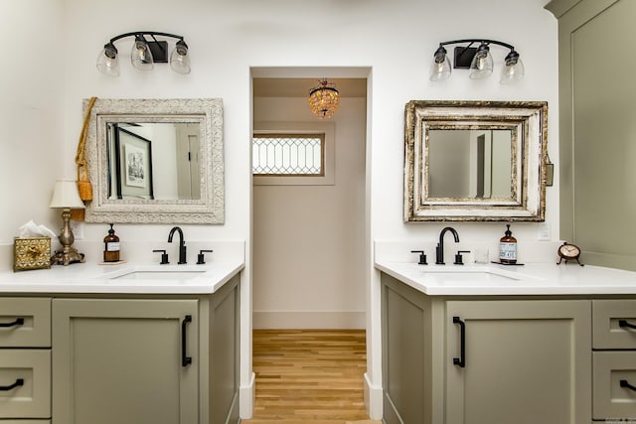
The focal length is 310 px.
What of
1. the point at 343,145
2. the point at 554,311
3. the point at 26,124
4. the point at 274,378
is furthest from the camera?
the point at 343,145

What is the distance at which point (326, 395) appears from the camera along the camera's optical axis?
6.62 ft

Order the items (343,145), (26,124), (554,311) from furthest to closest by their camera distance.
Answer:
(343,145), (26,124), (554,311)

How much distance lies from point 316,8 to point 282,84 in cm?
96

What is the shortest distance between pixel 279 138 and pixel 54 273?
2193mm

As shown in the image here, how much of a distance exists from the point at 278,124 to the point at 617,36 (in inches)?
96.1

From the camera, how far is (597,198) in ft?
5.41

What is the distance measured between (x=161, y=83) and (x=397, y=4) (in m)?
1.51

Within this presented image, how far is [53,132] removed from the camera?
1759 mm

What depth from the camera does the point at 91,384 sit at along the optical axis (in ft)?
3.89

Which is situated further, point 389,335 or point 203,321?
point 389,335

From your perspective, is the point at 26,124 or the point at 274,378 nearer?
the point at 26,124

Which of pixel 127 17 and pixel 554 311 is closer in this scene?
pixel 554 311

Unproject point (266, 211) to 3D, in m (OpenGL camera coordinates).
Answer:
(-0.52, 0.01, -3.10)

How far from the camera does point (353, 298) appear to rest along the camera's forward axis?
3.12m

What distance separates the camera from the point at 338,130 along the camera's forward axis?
3.10m

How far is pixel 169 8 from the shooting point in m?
1.87

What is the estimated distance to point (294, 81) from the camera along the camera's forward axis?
2707 millimetres

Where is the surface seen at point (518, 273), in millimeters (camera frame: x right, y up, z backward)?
(956, -294, -1470)

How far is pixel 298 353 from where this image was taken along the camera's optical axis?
261 centimetres

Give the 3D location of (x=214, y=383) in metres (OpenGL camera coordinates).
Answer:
(-0.43, -0.71, -1.27)

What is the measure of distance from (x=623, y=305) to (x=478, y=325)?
568 mm

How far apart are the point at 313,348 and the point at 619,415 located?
1980 mm
